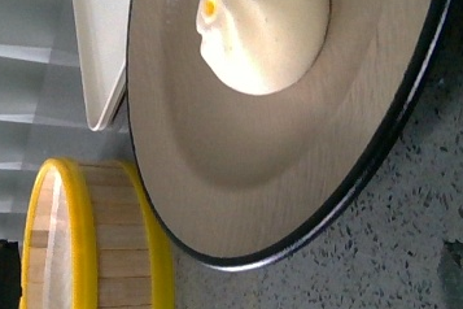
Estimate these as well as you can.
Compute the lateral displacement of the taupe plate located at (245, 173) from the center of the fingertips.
Right: 2.0 centimeters
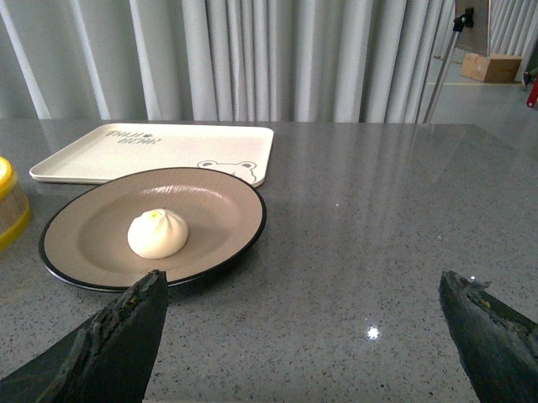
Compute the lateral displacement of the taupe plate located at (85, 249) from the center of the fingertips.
Left: 18.7 centimeters
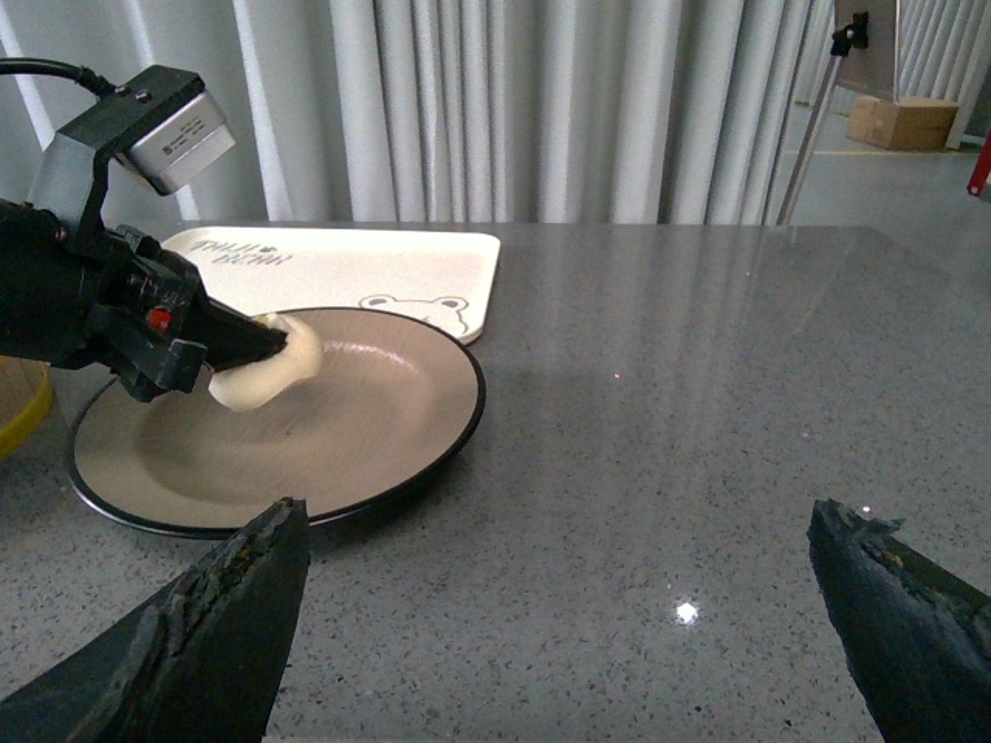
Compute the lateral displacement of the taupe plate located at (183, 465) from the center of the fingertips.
Left: 17.7 centimeters
